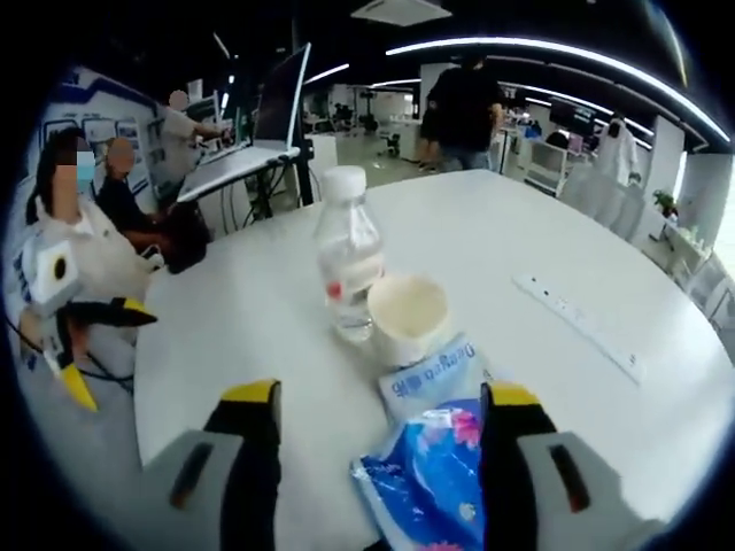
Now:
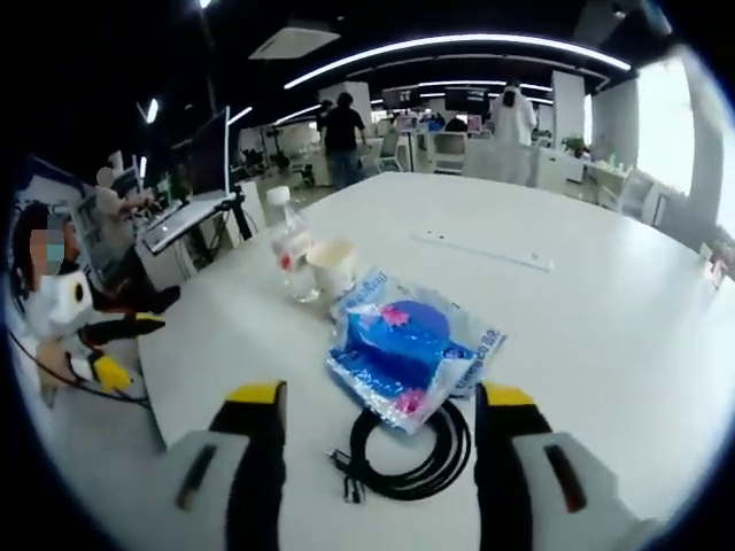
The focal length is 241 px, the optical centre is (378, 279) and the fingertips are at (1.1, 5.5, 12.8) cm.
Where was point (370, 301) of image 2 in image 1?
[441, 383]
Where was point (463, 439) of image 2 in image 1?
out of view
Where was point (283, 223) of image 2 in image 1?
[344, 228]
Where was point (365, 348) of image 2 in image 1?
[415, 486]
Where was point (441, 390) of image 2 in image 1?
out of view
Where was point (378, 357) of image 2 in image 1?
[426, 507]
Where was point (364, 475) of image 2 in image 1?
out of view
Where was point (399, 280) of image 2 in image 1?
[487, 362]
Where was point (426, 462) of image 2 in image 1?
out of view
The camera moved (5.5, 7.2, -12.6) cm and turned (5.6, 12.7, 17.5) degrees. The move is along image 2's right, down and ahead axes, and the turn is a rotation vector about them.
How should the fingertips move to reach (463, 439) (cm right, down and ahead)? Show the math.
Match in image 1: out of view, so can't triangulate
Estimated depth ≈ 17.5 cm
Right of the camera ≈ 7.8 cm
Down from the camera ≈ 14.6 cm
Offset = (right, down, depth) − fingertips = (7.8, 14.6, 17.5) − (1.1, 5.5, 12.8) = (6.7, 9.1, 4.7) cm
Between the fingers? no
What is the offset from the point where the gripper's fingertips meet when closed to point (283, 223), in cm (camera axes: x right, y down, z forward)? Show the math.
Match in image 1: (344, 228)
Lens distortion: too large to triangulate
Estimated depth ≈ 29.9 cm
Right of the camera ≈ -12.7 cm
Down from the camera ≈ -7.5 cm
Offset = (right, down, depth) − fingertips = (-12.7, -7.5, 29.9) − (1.1, 5.5, 12.8) = (-13.8, -13.0, 17.1) cm
Between the fingers? no
